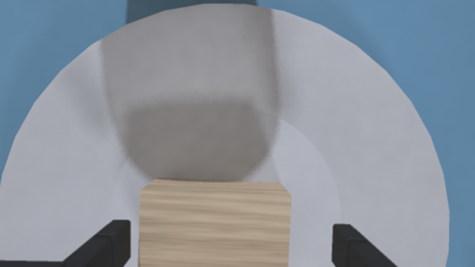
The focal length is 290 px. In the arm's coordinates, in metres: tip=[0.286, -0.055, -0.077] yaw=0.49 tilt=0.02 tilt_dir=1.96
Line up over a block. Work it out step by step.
Block: at (214, 224)
Going straight down, the gripper lands at: (231, 233)
Error right in the image ≈ -0.007 m
Error up in the image ≈ 0.004 m
Image right, in the arm's axes = (cos(yaw), sin(yaw)) = (cos(0.49), sin(0.49)) = (0.882, 0.471)
Image up, in the arm's axes = (-sin(yaw), cos(yaw)) = (-0.471, 0.882)
Move = error right × image right + error up × image up = -0.007 × (0.882, 0.471) + 0.004 × (-0.471, 0.882) = (-0.008, 0.000) m
New position = tip + move = (0.286, -0.055) + (-0.008, 0.000) = (0.278, -0.055) m
Distance to move = √((-0.008)² + 0.000²) = 0.008 m
Already lined up (within 0.02 m)? 0.008 < 0.02, so yes
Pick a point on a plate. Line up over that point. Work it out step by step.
Plate: at (225, 127)
Going straight down, the gripper lands at: (231, 233)
Error right in the image ≈ -0.004 m
Error up in the image ≈ 0.045 m
Image right, in the arm's axes = (cos(yaw), sin(yaw)) = (cos(0.49), sin(0.49)) = (0.882, 0.471)
Image up, in the arm's axes = (-sin(yaw), cos(yaw)) = (-0.471, 0.882)
Move = error right × image right + error up × image up = -0.004 × (0.882, 0.471) + 0.045 × (-0.471, 0.882) = (-0.025, 0.038) m
New position = tip + move = (0.286, -0.055) + (-0.025, 0.038) = (0.261, -0.017) m
Distance to move = √((-0.025)² + 0.038²) = 0.045 m
Already lined up (within 0.02 m)? 0.045 ≥ 0.02, so no
